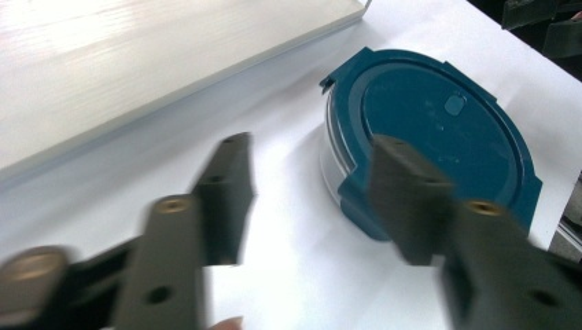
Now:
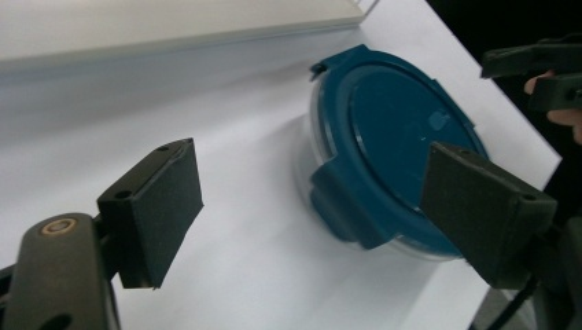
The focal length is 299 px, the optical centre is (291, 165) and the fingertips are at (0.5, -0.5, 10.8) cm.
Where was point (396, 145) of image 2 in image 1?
[415, 140]
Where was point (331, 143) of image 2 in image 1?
[350, 154]
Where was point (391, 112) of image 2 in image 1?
[406, 108]
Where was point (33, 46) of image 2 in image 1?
[88, 122]
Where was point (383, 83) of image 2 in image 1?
[392, 80]
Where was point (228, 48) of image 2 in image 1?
[242, 76]
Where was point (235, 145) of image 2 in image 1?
[266, 166]
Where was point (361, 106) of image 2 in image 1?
[373, 110]
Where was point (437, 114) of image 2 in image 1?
[453, 98]
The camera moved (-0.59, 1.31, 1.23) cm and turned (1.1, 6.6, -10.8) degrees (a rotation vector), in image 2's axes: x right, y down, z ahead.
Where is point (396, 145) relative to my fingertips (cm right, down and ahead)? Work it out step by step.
In image 1: (415, 140)
Lens distortion: small
Without the rotation = (415, 140) rotated by (-1.1, -6.6, 10.8) degrees = (378, 166)
Parallax in y = 166 - 145 = 21 px
Pixels from centre = 166 - 165 = 1 px
Depth = (focal length × move down - pixels from centre × move ahead) / parallax = (299 × 1.31 - 1 × 1.23) / 21 = (391.69 - 1.23) / 21 = 390.46 / 21 = 18.6 cm
Right of the camera = (x - centre x) × depth / focal length = (396 - 291) × 18.6 / 299 = 6.5 cm
Down from the camera = (y - centre y) × depth / focal length = (145 - 165) × 18.6 / 299 = -1.2 cm
Offset = (right, down, depth) - fingertips = (6.5, -1.2, 18.6) - (0.5, -0.5, 10.8) = (6.0, -0.7, 7.8) cm
Between the fingers? no
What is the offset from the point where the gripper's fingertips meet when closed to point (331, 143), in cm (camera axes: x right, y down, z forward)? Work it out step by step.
In image 1: (350, 154)
Lens distortion: small
Without the rotation = (350, 154) rotated by (-1.1, -6.6, 10.8) degrees = (316, 168)
Parallax in y = 168 - 143 = 25 px
Pixels from centre = 168 - 165 = 3 px
Depth = (focal length × move down - pixels from centre × move ahead) / parallax = (299 × 1.31 - 3 × 1.23) / 25 = (391.69 - 3.69) / 25 = 388 / 25 = 15.5 cm
Right of the camera = (x - centre x) × depth / focal length = (331 - 291) × 15.5 / 299 = 2.1 cm
Down from the camera = (y - centre y) × depth / focal length = (143 - 165) × 15.5 / 299 = -1.1 cm
Offset = (right, down, depth) - fingertips = (2.1, -1.1, 15.5) - (0.5, -0.5, 10.8) = (1.6, -0.6, 4.7) cm
Between the fingers? no
